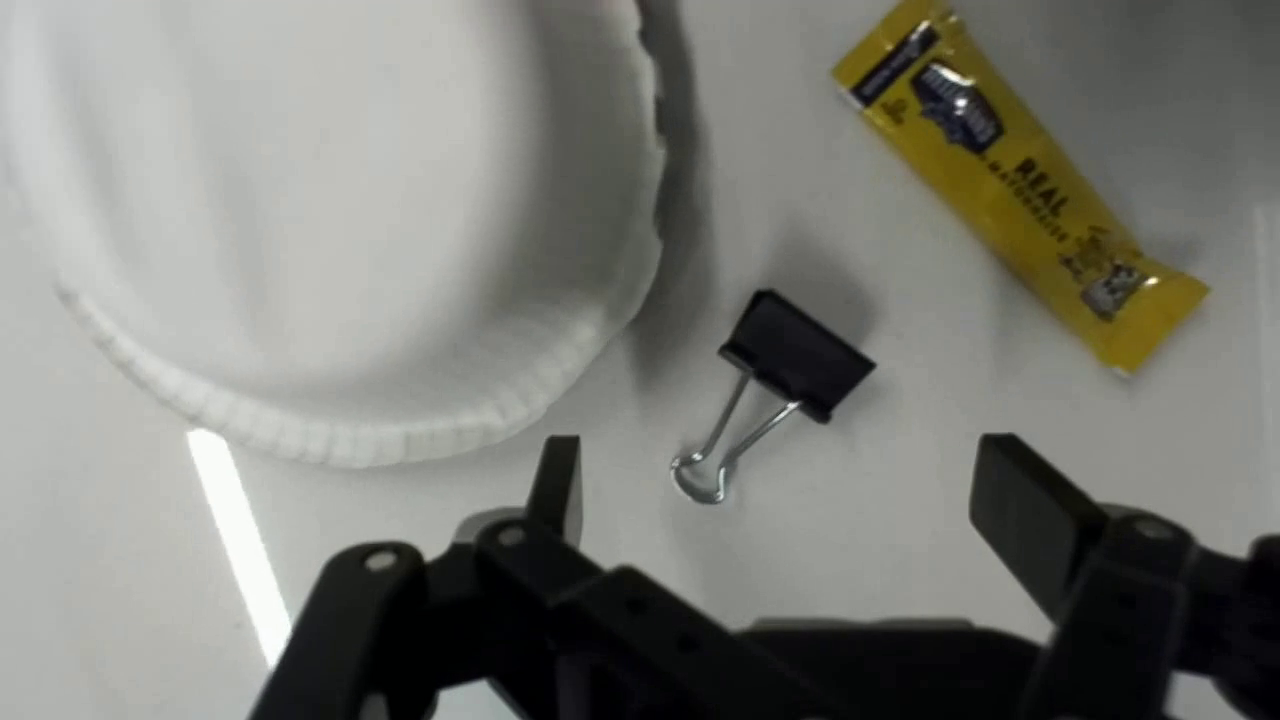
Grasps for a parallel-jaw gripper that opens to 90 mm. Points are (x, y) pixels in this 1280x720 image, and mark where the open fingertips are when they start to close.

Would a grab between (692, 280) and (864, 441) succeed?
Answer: Yes

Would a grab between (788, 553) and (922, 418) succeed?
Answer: No

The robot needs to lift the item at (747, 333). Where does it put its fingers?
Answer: [[723, 430], [849, 286]]

